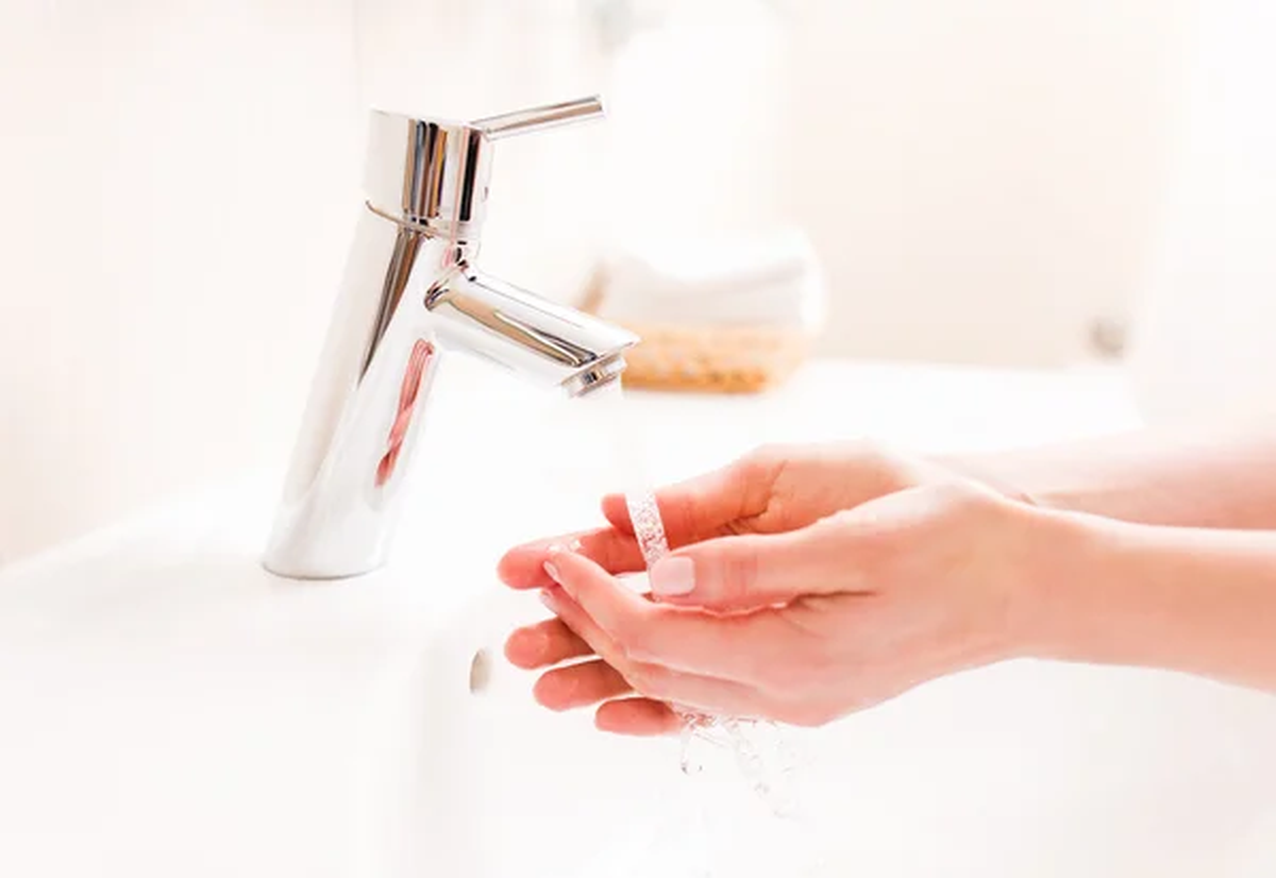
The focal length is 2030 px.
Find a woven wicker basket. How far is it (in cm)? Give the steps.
Pixel: (709, 353)
Edge pixels: (583, 309), (802, 362)
Apparent size = √((802 - 583)² + (362 - 309)²) = 225 px
True size ≈ 14.0 cm
Depth = focal length · true size / apparent size = 2030 · 14.0 / 225 = 126.3 cm
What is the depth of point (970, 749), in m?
0.931
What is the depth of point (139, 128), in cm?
82.2
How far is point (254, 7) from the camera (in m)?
0.886
